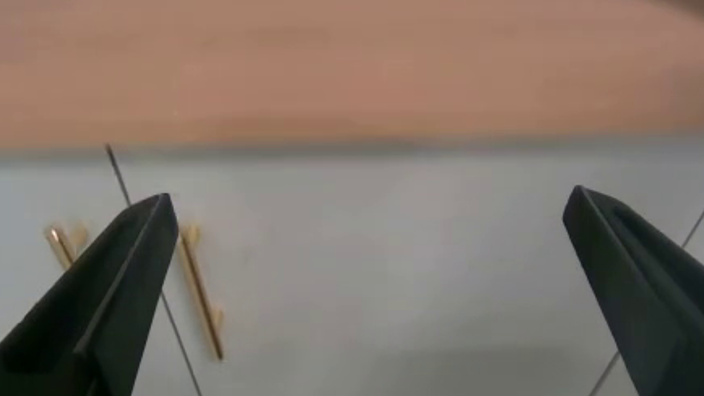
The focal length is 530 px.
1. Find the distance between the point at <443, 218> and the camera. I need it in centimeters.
Approx. 32.8 centimeters.
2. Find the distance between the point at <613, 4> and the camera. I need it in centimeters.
Approx. 40.4 centimeters.
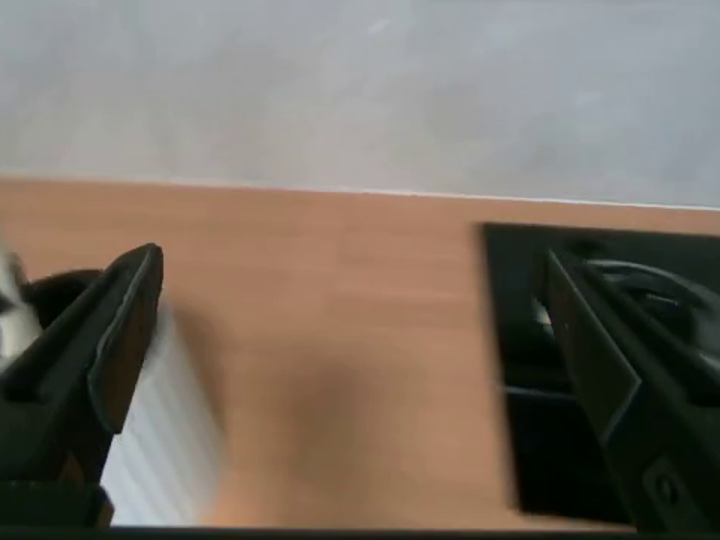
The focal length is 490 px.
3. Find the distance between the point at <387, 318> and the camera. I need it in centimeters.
Approx. 56.6 centimeters.
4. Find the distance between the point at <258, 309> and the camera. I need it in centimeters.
Approx. 57.9 centimeters.
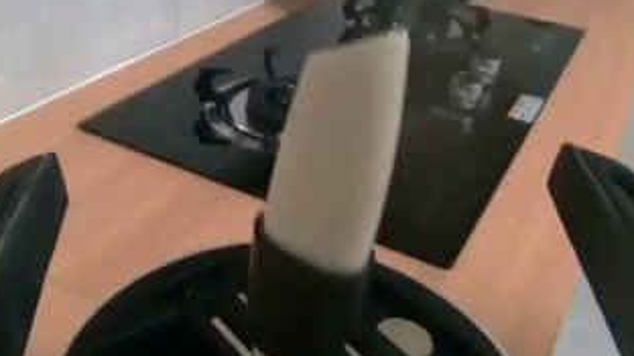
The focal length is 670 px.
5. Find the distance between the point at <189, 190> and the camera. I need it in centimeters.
Approx. 58.9 centimeters.
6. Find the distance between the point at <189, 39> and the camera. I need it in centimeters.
Approx. 88.2 centimeters.
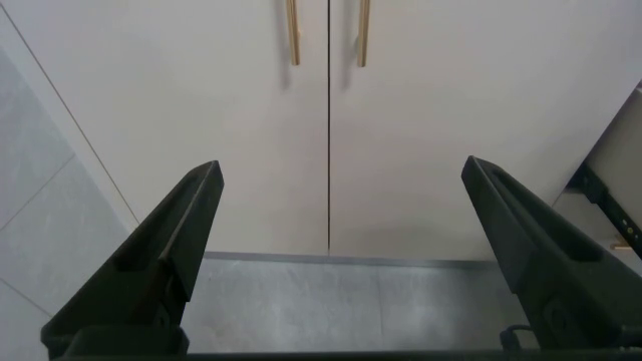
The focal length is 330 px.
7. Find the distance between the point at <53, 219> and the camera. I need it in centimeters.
Approx. 47.6 centimeters.
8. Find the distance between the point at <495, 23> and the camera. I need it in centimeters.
Approx. 35.0 centimeters.
